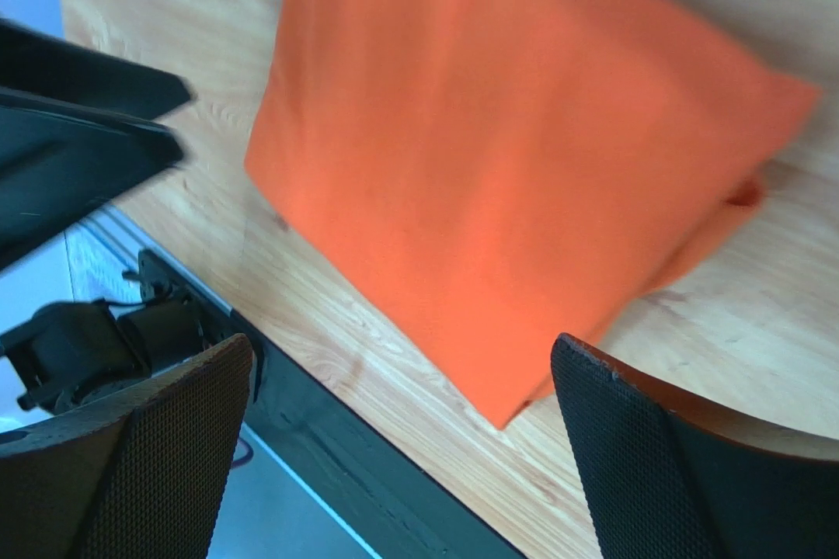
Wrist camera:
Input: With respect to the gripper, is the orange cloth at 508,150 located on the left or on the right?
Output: right
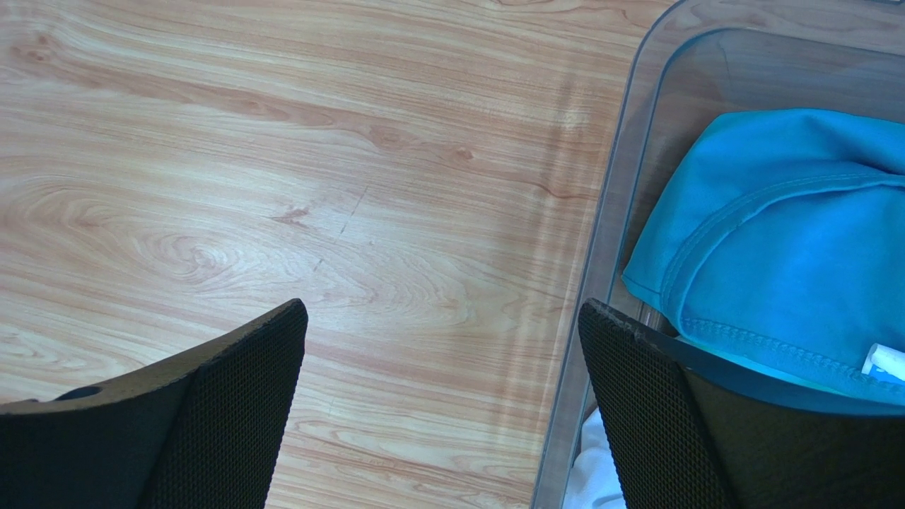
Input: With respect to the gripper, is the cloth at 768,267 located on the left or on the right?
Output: right
